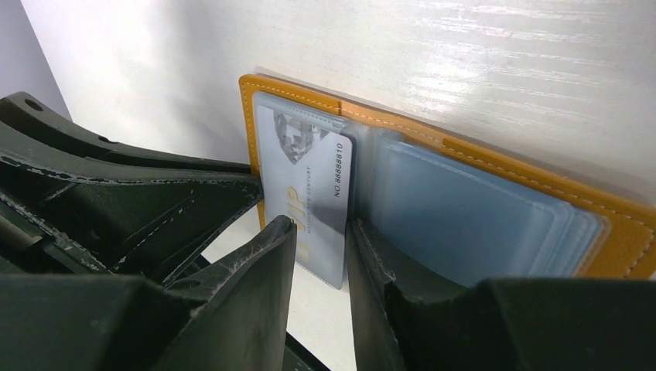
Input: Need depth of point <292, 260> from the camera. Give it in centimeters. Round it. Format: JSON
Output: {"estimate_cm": 15}
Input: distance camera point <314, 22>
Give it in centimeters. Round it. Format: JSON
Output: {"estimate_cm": 12}
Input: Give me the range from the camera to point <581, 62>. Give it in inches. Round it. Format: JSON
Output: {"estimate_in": 3}
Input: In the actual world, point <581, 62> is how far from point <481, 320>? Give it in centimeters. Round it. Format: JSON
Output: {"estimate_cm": 8}
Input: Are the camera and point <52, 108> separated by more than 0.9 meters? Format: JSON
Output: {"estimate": false}
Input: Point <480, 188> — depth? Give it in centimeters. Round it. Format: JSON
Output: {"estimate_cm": 10}
